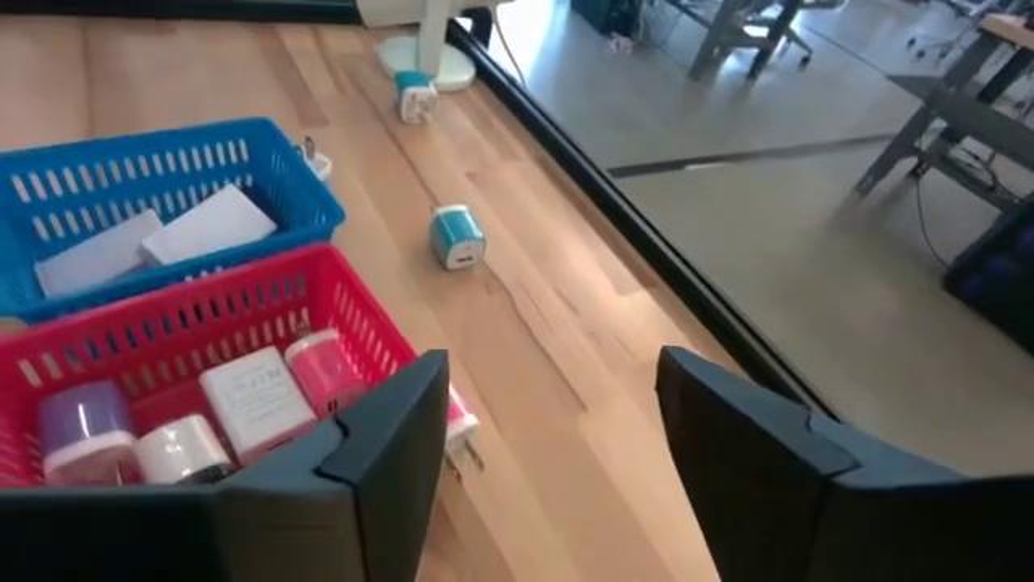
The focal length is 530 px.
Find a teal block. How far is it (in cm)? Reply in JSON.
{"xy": [458, 238], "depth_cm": 34.9}
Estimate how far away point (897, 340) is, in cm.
186.8
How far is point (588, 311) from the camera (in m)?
0.373
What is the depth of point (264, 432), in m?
0.232
